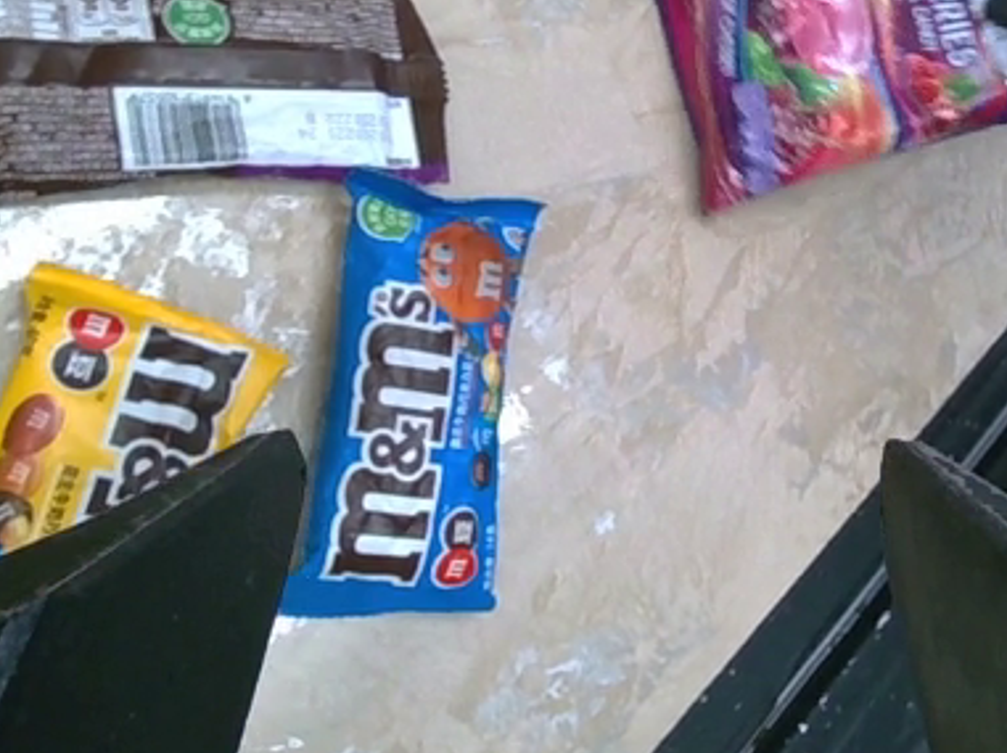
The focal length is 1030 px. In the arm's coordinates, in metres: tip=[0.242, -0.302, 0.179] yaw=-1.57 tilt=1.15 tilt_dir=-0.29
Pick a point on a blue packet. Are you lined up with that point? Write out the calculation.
Blue packet: pixel (405, 471)
Where the gripper would land, going straight down: (278, 489)
Gap right in the image ≈ 0.028 m
Gap up in the image ≈ 0.004 m
Image right, in the arm's axes = (cos(yaw), sin(yaw)) = (cos(-1.57), sin(-1.57)) = (0.001, -1.000)
Image up, in the arm's axes = (-sin(yaw), cos(yaw)) = (1.000, 0.001)
Move = gap right × image right + gap up × image up = 0.028 × (0.001, -1.000) + 0.004 × (1.000, 0.001) = (0.004, -0.028) m
Goal = tip + move = (0.242, -0.302) + (0.004, -0.028) = (0.246, -0.330) m
Length of the move = √(0.004² + (-0.028)²) = 0.028 m
Lined up (within 0.02 m)? 0.028 ≥ 0.02, so no
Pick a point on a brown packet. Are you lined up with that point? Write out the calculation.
Brown packet: pixel (54, 83)
Where the gripper would land, going straight down: (278, 489)
Gap right in the image ≈ -0.068 m
Gap up in the image ≈ 0.097 m
Image right, in the arm's axes = (cos(yaw), sin(yaw)) = (cos(-1.57), sin(-1.57)) = (0.001, -1.000)
Image up, in the arm's axes = (-sin(yaw), cos(yaw)) = (1.000, 0.001)
Move = gap right × image right + gap up × image up = -0.068 × (0.001, -1.000) + 0.097 × (1.000, 0.001) = (0.097, 0.068) m
Goal = tip + move = (0.242, -0.302) + (0.097, 0.068) = (0.339, -0.234) m
Length of the move = √(0.097² + 0.068²) = 0.118 m
Lined up (within 0.02 m)? 0.118 ≥ 0.02, so no
